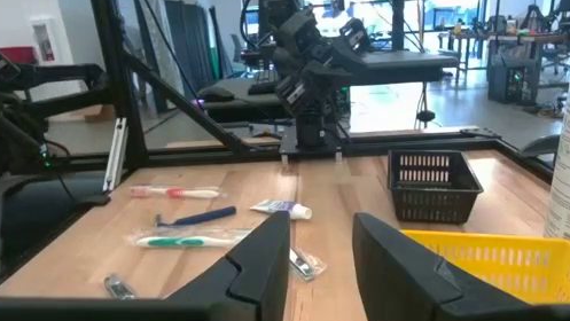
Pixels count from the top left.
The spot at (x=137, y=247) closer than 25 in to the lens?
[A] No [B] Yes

B

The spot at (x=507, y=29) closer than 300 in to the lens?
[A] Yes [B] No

A

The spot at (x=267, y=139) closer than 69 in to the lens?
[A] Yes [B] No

A

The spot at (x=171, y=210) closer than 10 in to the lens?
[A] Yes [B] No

B

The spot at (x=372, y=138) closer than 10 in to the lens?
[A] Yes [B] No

B

